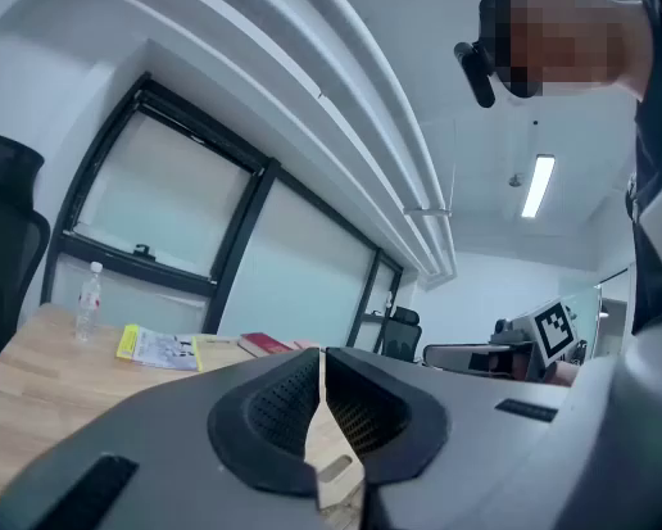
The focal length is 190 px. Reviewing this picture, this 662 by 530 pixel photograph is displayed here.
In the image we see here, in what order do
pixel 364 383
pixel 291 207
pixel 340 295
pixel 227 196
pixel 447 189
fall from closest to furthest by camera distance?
pixel 364 383 < pixel 227 196 < pixel 291 207 < pixel 340 295 < pixel 447 189

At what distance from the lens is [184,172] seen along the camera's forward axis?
32.44 inches

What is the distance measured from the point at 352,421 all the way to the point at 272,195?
1409 millimetres

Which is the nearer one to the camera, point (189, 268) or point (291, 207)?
point (189, 268)

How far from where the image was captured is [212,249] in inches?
41.32

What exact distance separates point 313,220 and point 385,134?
903mm

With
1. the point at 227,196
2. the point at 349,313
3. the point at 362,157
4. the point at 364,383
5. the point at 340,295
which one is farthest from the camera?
the point at 349,313

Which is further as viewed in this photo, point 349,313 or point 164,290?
point 349,313

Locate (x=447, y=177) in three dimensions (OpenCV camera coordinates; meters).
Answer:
(1.795, -1.311, 2.566)

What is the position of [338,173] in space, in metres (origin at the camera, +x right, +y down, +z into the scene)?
(0.054, -0.639, 1.270)

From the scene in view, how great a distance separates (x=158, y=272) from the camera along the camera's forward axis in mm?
797

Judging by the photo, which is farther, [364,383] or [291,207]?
[291,207]

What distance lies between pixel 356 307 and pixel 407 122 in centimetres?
200.8

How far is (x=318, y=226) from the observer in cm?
169.8

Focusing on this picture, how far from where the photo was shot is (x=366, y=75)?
0.65 meters

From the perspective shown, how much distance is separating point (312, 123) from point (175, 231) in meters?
1.02

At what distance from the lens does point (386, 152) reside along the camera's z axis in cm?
109.6

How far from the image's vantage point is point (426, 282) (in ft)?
12.16

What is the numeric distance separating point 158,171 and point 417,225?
7.454 feet

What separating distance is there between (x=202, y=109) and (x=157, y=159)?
375 millimetres

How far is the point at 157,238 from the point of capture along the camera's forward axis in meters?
0.80

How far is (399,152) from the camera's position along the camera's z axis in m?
1.07

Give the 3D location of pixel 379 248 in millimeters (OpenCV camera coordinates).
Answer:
(632, -216, 2498)
